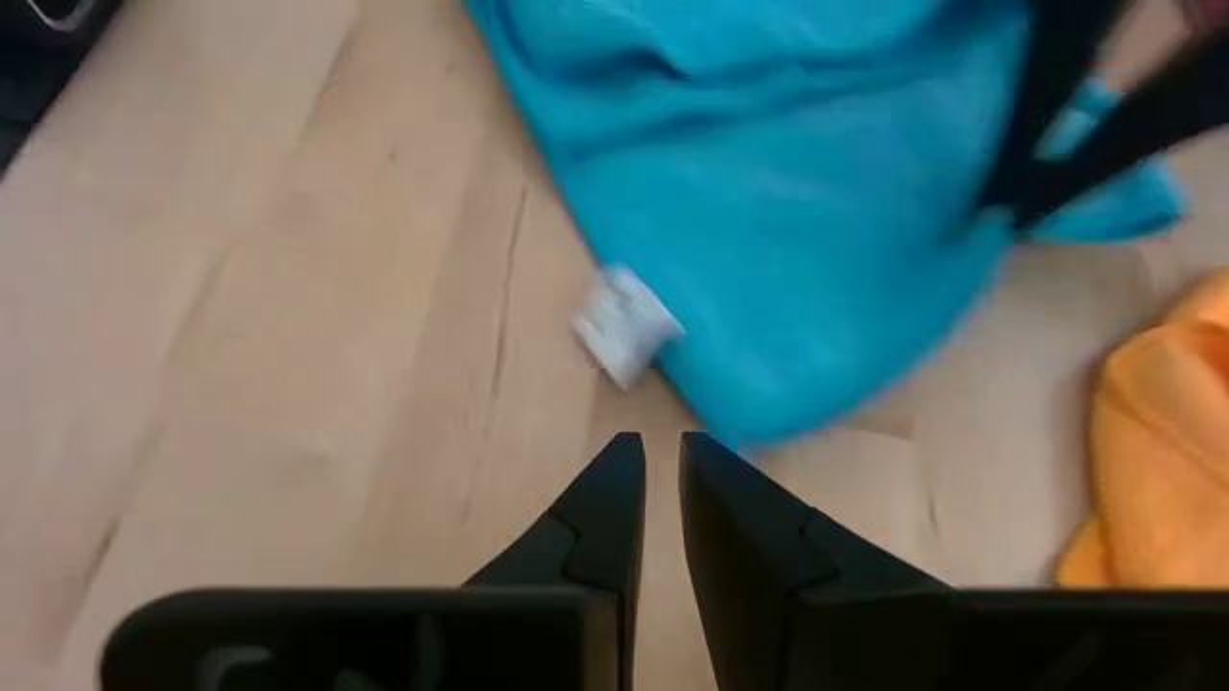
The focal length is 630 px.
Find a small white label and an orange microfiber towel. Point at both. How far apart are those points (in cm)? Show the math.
Small white label: pixel (625, 325), depth ≈ 16.3 cm
Orange microfiber towel: pixel (1149, 544), depth ≈ 16.9 cm
Offset across the image ≈ 15.6 cm
Depth offset = 16.9 - 16.3 = 0.6 cm
Total distance = √(offset across the image² + depth offset²) = √(15.6² + 0.6²) = 15.6 cm
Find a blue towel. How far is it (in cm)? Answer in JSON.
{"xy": [765, 131], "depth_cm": 19.7}
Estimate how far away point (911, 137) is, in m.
0.20
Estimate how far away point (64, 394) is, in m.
0.13
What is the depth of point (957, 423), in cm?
18.2
